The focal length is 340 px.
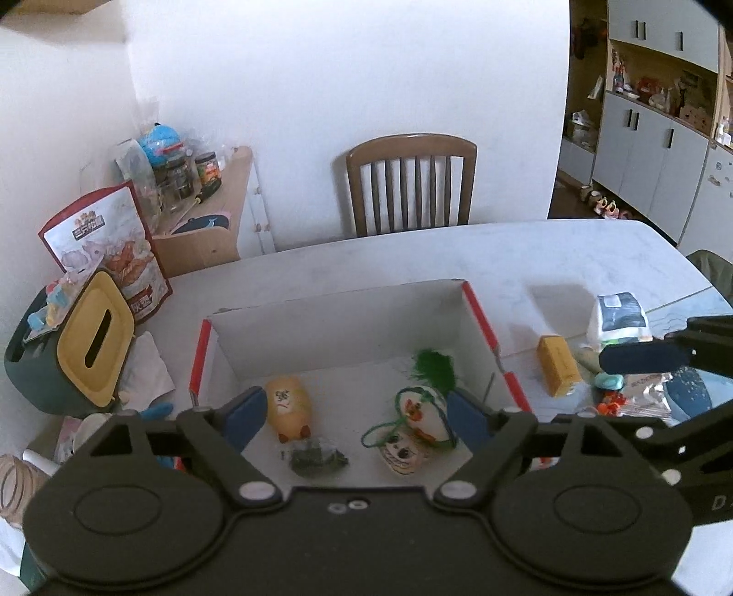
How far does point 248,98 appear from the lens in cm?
86.6

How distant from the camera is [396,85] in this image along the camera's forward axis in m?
0.925

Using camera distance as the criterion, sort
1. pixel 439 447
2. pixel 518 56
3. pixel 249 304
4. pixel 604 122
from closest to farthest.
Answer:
pixel 439 447 → pixel 249 304 → pixel 518 56 → pixel 604 122

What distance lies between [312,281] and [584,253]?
0.493 meters

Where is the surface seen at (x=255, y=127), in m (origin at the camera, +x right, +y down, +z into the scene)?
(-0.331, -0.590, 0.937)

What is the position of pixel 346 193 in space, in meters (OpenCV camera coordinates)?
(-0.046, -0.426, 1.168)

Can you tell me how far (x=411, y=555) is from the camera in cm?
4.4

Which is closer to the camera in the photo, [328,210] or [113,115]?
[113,115]

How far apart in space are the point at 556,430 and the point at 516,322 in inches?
15.07

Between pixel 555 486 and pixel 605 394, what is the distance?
0.374 metres

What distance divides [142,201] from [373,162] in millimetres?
688

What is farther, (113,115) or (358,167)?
(358,167)

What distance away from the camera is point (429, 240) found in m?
0.569

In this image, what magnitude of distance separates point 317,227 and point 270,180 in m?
0.254

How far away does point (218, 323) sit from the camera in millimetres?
329

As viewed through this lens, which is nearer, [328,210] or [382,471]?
[382,471]

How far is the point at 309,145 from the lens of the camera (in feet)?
3.350

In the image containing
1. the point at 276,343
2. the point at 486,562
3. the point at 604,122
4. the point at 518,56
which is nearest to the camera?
the point at 486,562

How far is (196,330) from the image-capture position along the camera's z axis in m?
0.459

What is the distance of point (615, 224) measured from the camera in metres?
0.601

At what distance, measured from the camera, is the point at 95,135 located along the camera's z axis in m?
0.550

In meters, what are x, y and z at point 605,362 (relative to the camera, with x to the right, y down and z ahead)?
(0.137, 0.027, 0.153)

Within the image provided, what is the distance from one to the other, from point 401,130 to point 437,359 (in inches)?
37.02
